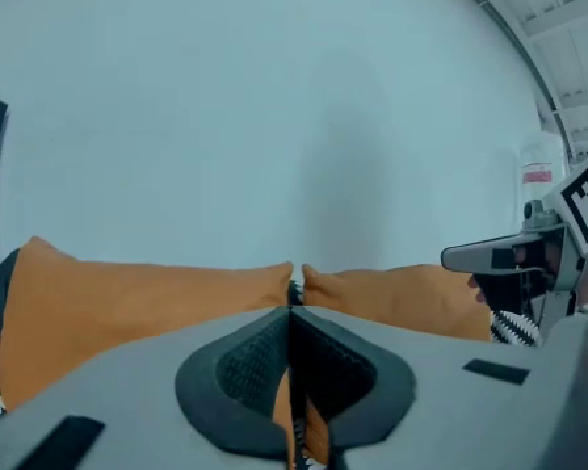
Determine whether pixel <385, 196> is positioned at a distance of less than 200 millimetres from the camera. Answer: nope
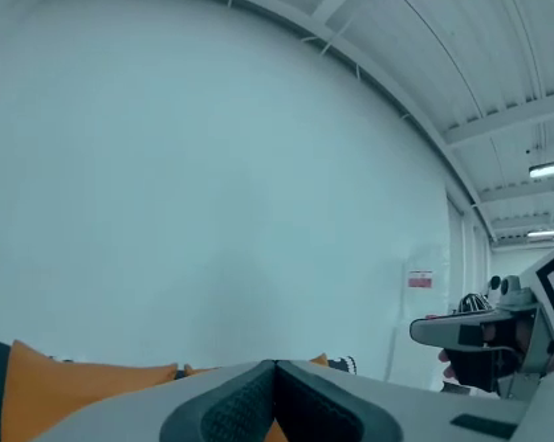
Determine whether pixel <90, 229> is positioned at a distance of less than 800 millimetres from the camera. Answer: yep
